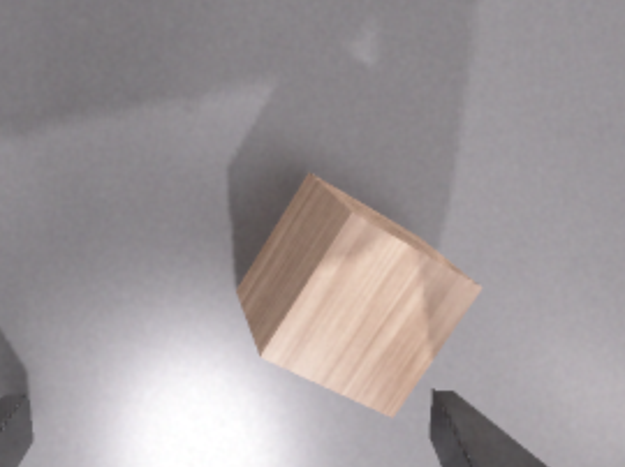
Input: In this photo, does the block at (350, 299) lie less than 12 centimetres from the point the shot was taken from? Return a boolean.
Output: false
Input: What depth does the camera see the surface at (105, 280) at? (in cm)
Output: 17.9 centimetres
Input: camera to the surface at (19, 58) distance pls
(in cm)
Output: 15.7 centimetres
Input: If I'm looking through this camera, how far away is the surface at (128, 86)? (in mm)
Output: 165 millimetres
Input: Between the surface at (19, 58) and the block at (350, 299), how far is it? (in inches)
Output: 3.7 inches
